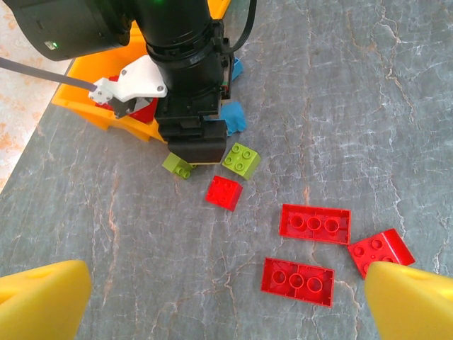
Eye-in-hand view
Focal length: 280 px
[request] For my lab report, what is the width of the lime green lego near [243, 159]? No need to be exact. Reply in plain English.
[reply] The lime green lego near [243, 159] is approximately 4 cm in width.
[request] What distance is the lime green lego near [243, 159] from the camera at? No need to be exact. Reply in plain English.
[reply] The range from the camera to the lime green lego near [243, 159] is 32 cm.
